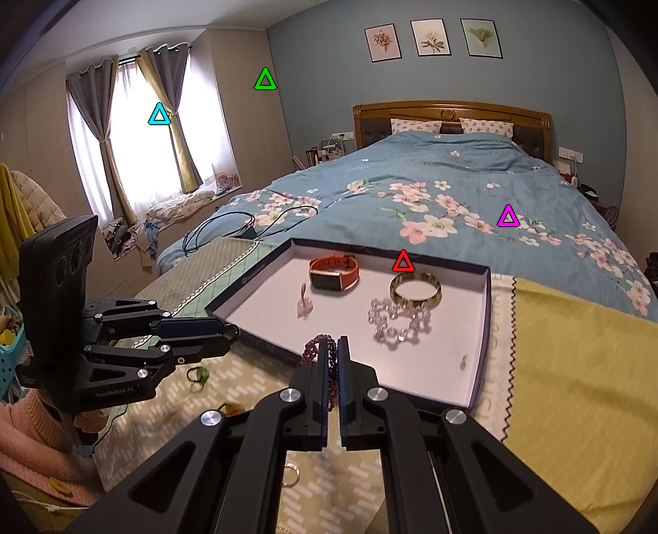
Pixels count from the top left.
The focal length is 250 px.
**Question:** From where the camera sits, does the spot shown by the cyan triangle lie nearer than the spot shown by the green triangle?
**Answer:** yes

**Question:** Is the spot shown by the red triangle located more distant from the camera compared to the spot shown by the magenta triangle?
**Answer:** no

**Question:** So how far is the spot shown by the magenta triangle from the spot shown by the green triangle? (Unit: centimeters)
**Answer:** 285.2

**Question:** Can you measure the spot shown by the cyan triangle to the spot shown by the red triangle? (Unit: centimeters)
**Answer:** 275.7

